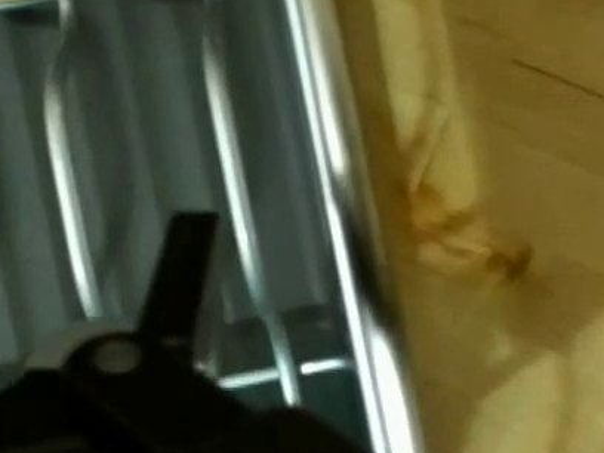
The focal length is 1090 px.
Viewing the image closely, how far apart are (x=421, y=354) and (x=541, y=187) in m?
0.053

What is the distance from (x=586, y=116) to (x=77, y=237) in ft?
0.426

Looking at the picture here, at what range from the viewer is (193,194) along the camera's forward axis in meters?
0.248

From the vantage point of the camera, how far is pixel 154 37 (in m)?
0.244

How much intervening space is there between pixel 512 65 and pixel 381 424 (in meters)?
0.138

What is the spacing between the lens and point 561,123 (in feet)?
0.902

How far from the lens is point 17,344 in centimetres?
25.4

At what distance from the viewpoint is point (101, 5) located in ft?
0.798

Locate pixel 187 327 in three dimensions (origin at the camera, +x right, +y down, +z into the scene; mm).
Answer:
(-13, 12, 127)

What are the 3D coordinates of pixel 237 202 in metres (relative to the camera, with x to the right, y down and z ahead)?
(-0.015, -0.006, 0.245)

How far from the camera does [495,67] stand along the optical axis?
0.274 m

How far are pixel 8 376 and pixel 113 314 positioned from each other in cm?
2.7

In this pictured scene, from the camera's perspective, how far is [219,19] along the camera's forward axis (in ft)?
0.790

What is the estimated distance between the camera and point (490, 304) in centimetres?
28.0

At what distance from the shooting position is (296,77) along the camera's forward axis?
0.241m

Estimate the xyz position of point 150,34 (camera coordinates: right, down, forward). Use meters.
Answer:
(-0.034, -0.044, 0.244)

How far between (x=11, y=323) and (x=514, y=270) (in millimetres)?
124
